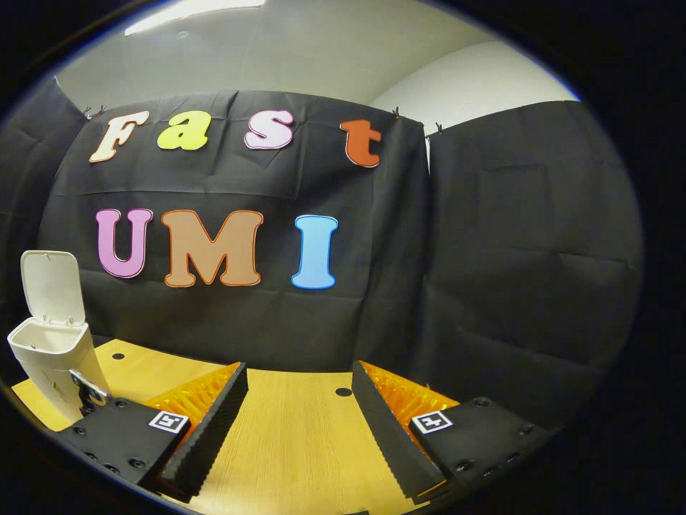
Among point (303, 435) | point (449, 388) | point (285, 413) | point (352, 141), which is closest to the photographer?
point (303, 435)

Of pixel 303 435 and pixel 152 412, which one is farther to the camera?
pixel 303 435

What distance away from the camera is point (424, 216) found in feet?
3.148

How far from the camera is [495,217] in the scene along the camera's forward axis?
0.706m

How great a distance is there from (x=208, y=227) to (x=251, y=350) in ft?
1.771

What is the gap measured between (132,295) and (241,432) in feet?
2.289

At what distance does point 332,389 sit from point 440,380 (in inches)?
17.90

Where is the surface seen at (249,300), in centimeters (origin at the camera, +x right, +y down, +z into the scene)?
(-32.4, 16.9, 76.4)

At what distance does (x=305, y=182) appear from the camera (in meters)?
0.821

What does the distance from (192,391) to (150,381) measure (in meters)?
0.743

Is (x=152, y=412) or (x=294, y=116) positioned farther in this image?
(x=294, y=116)

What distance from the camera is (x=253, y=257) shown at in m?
0.764

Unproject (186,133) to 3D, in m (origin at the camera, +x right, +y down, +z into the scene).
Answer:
(-0.604, -0.621, 0.687)

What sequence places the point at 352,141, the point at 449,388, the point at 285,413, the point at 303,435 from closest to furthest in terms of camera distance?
the point at 303,435 < the point at 285,413 < the point at 449,388 < the point at 352,141

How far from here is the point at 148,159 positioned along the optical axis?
631 millimetres

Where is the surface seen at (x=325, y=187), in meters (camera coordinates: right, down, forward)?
(-0.056, -0.299, 0.851)

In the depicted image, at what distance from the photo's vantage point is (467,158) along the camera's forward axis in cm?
81.0

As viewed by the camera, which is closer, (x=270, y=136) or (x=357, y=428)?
(x=357, y=428)

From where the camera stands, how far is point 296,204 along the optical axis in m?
0.816

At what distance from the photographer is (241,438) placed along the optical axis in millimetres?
356

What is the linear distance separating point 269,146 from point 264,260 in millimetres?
508

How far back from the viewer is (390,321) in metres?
0.910

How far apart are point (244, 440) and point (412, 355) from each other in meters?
0.787
